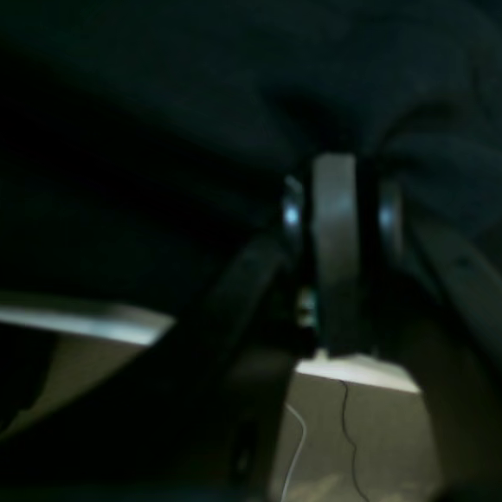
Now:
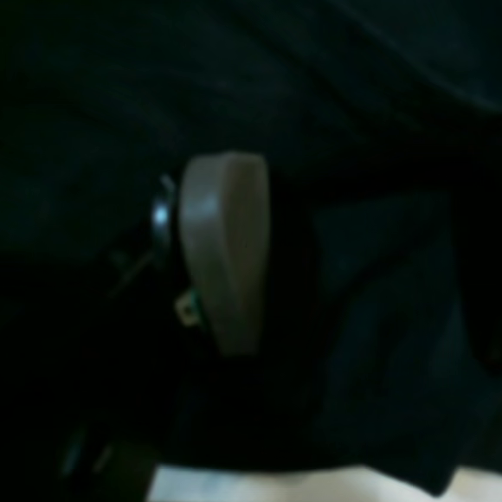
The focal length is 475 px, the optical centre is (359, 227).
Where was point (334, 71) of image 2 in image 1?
[343, 22]
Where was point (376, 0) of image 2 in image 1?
out of view
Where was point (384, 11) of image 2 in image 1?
out of view
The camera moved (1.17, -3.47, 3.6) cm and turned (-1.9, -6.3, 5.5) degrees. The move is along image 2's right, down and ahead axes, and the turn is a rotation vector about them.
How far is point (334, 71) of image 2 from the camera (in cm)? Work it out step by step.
Match in image 1: (343, 22)
Lens distortion: small
Without the rotation = (343, 22) rotated by (1.9, 6.3, -5.5) degrees = (375, 3)
Shift in y = 3 - 71 = -68 px
Pixels from centre = 3 - 227 = -224 px
Depth = (focal length · move down - pixels from centre · move ahead) / shift = (475 · (-3.47) - (-224) · 3.6) / (-68) = (-1648.25 - (-806.4)) / (-68) = -841.85 / (-68) = 12.4 cm
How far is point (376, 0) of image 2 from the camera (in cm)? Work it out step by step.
Match in image 1: out of view, so can't triangulate
Depth ≈ 12.4 cm
